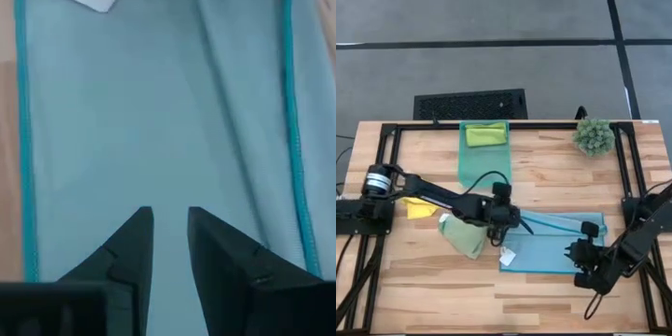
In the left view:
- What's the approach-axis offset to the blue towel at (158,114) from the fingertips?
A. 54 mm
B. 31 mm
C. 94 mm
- C
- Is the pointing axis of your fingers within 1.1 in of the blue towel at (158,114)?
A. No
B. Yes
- B
